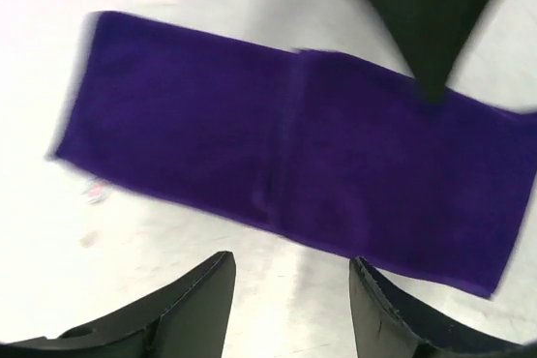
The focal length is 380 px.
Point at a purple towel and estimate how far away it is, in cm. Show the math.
Pixel: (316, 148)
Edges: (82, 82), (525, 207)
Size in the image = sqrt((525 - 82)**2 + (207 - 82)**2) = 460 px
Physical size ~ 38.1 cm
Depth = focal length * physical size / size in the image = 380 * 38.1 / 460 = 31.5 cm
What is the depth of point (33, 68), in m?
0.333
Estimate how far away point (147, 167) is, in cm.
31.6
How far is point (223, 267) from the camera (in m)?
0.132
